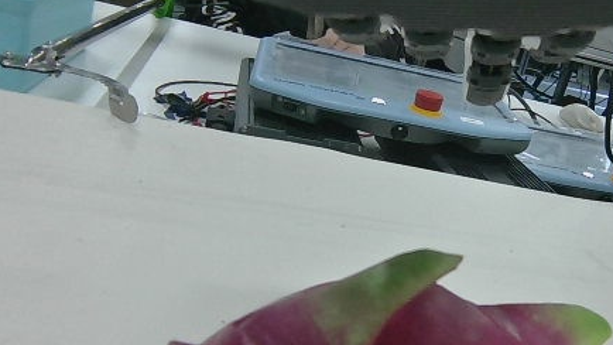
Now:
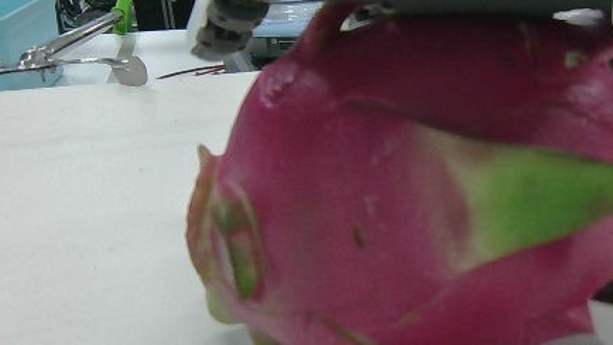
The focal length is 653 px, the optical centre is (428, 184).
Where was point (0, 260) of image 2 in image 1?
out of view
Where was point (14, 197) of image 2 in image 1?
out of view
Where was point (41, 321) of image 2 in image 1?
out of view
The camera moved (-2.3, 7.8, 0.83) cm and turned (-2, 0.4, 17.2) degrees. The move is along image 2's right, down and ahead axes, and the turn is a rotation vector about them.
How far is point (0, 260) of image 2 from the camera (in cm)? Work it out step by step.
In image 1: out of view, so can't triangulate
Estimated depth ≈ 25.2 cm
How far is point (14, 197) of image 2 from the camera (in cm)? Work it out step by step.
In image 1: out of view, so can't triangulate
Estimated depth ≈ 30.4 cm
